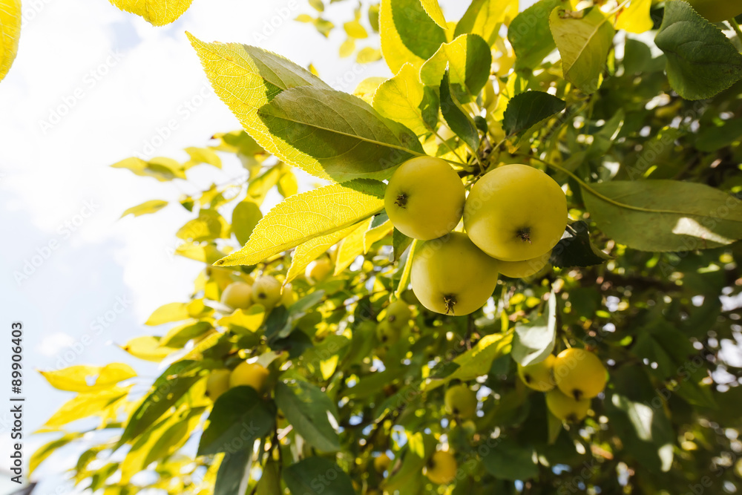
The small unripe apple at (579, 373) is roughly 0.038 meters across.
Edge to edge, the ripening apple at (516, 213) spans 0.039 meters.
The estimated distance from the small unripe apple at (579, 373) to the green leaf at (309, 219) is 0.234 meters.
